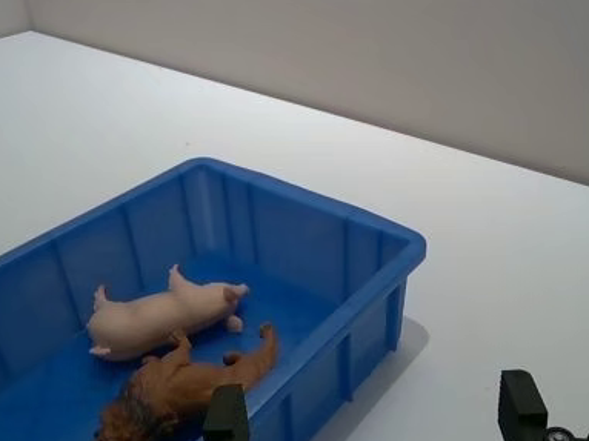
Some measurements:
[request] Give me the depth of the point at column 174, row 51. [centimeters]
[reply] ~78.0 centimeters
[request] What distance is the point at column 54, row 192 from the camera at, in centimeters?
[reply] ~53.4 centimeters
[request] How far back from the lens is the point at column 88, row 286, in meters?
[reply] ~0.367 meters
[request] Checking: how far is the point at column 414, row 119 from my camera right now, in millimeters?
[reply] ~607 millimeters
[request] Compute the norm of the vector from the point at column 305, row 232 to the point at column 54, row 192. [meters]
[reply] ~0.262 meters
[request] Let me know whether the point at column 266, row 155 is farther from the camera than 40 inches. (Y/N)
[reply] N
